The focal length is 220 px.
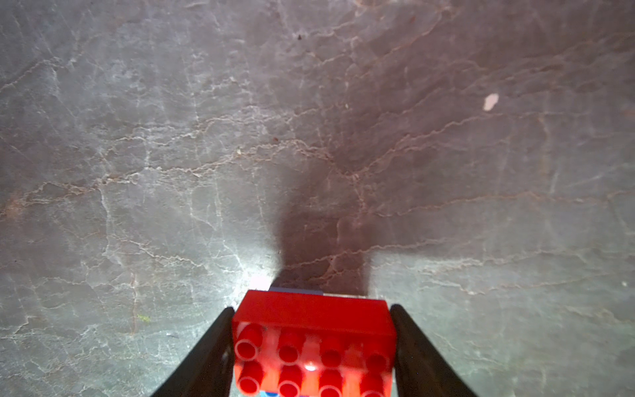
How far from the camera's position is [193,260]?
0.132 meters

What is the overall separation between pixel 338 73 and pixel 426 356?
0.109 metres

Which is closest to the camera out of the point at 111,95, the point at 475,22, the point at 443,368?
the point at 443,368

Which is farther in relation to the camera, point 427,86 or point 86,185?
point 86,185

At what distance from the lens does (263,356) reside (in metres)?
0.084

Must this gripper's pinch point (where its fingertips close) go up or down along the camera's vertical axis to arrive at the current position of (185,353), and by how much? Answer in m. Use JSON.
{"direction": "down", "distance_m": 0.045}

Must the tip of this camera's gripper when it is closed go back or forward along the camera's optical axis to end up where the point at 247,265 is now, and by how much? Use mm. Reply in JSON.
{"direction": "forward", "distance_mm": 34}

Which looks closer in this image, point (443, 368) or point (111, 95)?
point (443, 368)

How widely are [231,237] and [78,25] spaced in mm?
128

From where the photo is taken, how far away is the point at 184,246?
5.13 inches

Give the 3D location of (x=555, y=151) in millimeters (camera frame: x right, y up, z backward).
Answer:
(114, 19, -104)

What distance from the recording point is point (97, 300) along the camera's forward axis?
0.469ft

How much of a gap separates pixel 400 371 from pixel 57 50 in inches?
8.52

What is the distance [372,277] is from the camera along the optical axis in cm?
12.4

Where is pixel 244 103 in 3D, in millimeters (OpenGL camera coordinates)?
(-35, 43, -113)

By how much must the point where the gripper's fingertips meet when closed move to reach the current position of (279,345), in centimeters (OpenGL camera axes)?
(-1.3, -0.1, 1.4)

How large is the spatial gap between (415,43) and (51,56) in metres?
0.187

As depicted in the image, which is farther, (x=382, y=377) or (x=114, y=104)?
(x=114, y=104)

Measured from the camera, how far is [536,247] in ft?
0.370

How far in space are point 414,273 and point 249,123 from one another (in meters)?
0.115

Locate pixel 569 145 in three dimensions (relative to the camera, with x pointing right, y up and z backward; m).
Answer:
(0.119, 0.021, -0.103)

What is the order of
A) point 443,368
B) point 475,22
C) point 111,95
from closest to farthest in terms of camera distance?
point 443,368
point 475,22
point 111,95

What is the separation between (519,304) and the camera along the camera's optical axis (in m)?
0.119

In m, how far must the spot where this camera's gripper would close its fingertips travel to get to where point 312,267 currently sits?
0.033

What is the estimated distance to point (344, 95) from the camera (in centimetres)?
10.8

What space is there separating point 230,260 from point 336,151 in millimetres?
84

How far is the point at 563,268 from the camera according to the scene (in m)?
0.113
